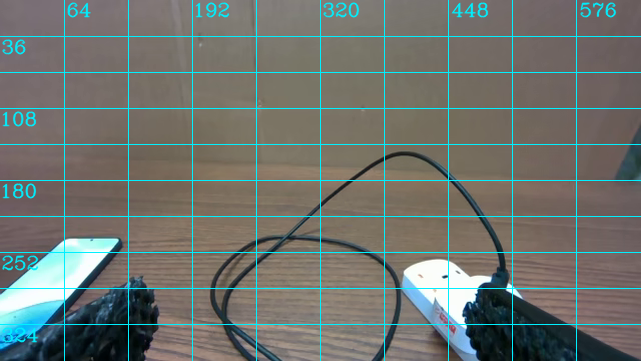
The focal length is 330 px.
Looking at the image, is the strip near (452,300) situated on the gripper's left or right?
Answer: right
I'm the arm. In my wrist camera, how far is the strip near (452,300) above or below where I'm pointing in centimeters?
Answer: down: 13.6 centimeters
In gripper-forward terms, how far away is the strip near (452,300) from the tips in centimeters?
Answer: about 13.6 centimeters
